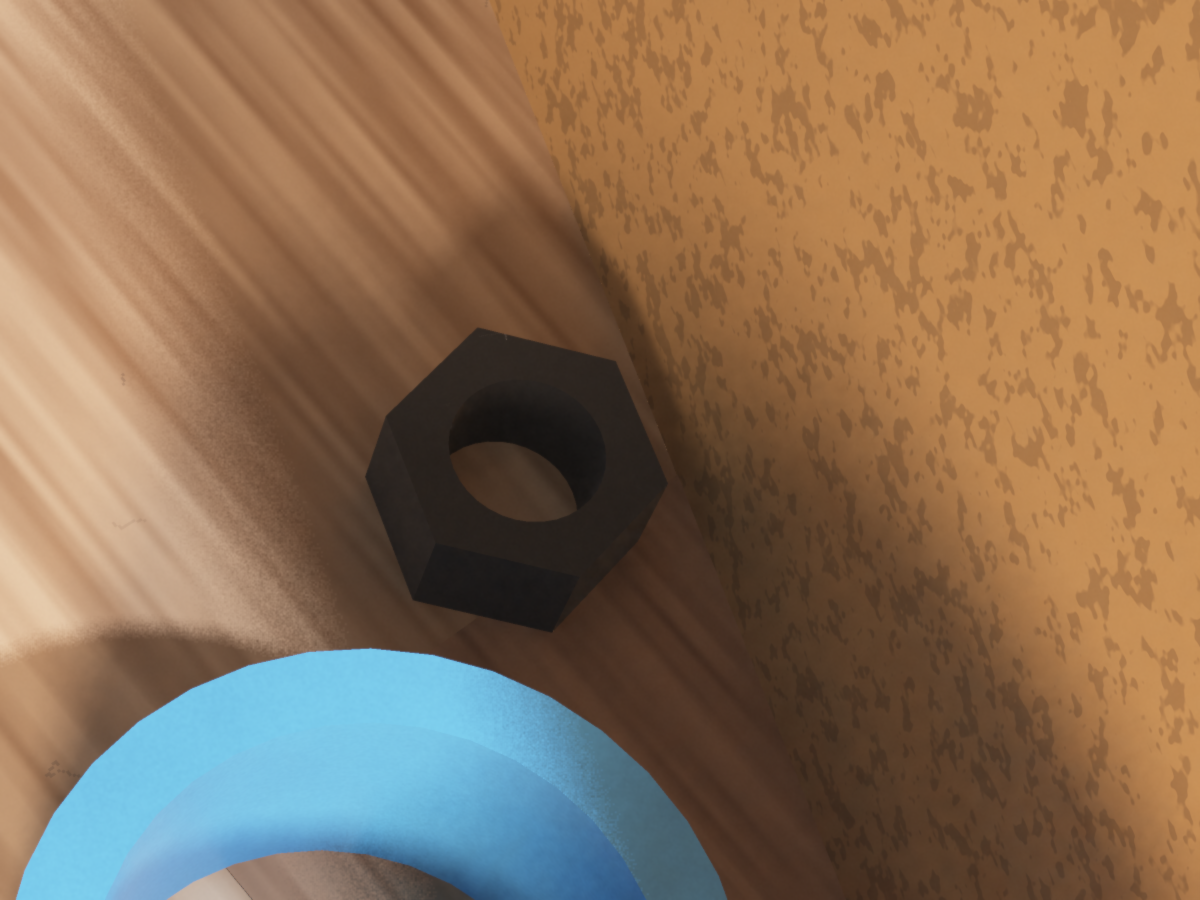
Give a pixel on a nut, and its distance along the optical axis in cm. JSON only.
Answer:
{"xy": [537, 417], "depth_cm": 49.3}

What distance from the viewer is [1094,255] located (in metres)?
0.369

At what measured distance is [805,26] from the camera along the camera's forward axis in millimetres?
429

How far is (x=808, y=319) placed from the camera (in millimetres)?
447

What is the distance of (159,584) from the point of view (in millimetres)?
477

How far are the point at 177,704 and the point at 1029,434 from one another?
0.386 feet

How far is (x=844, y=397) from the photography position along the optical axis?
0.441 metres

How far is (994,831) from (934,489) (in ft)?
0.155

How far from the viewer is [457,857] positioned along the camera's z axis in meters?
0.456

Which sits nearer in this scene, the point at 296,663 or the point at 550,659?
the point at 296,663

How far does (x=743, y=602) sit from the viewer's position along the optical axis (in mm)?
491

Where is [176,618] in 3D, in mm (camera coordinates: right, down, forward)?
(-64, 25, 475)

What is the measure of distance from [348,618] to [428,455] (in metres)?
0.029

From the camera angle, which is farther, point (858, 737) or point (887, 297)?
point (858, 737)

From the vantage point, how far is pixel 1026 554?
400mm

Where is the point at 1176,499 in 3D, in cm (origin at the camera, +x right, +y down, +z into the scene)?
(6.7, 0.6, 36.3)

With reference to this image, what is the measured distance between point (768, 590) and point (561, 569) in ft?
0.110

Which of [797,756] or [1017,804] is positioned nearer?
[1017,804]
